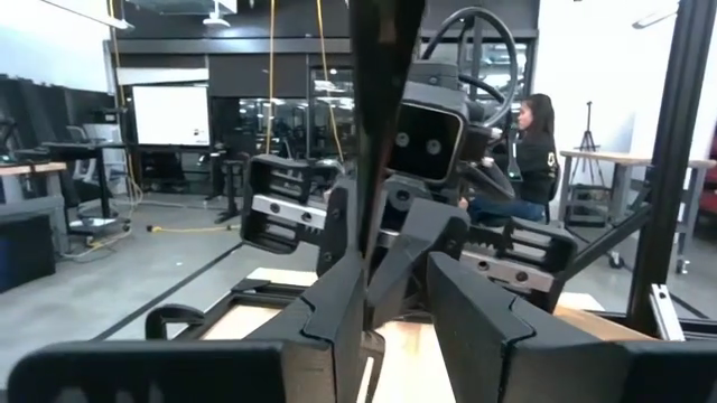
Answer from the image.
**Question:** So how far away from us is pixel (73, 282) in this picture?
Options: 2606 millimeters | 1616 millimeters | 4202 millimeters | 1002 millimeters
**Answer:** 2606 millimeters

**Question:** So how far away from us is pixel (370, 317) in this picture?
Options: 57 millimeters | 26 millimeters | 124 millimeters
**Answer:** 124 millimeters

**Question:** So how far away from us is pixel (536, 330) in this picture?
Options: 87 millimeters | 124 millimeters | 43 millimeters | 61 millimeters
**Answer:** 61 millimeters

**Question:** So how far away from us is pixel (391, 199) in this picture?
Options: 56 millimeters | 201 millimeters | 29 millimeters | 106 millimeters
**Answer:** 201 millimeters

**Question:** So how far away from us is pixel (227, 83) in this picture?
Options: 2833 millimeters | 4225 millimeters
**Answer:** 4225 millimeters

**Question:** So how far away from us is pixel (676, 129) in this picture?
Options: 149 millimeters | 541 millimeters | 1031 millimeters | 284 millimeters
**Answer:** 541 millimeters

